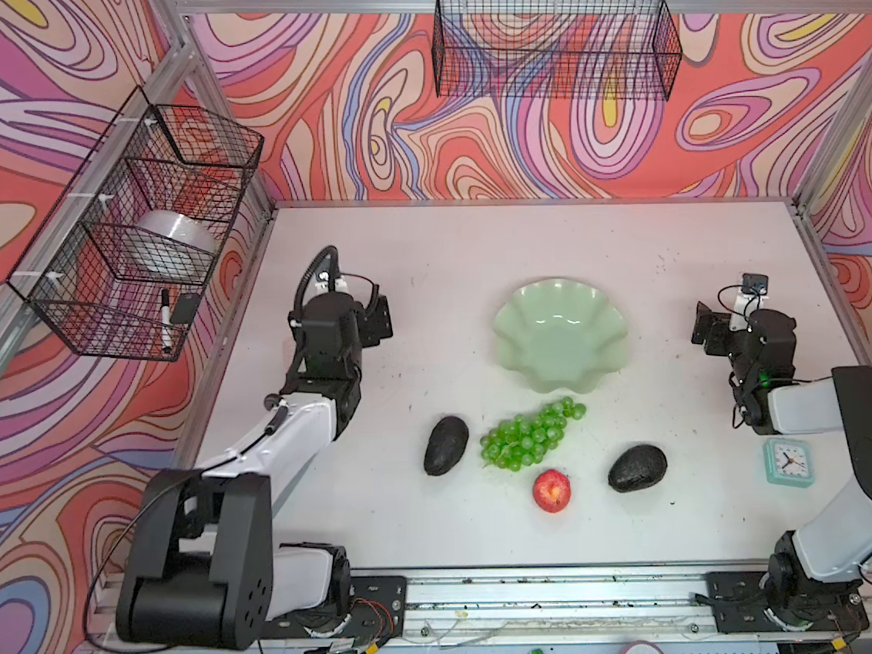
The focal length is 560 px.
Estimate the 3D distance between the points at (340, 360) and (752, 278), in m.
0.599
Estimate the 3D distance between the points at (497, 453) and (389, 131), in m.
0.660
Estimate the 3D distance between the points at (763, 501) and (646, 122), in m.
0.712
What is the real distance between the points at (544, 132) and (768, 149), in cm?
47.8
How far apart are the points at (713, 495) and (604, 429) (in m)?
0.185
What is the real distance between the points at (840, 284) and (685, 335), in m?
0.392
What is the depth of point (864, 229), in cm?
108.3
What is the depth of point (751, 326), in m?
0.775
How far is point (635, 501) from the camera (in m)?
0.838
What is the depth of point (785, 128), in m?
1.152
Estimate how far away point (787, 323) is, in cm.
76.8
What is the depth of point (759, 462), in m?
0.878
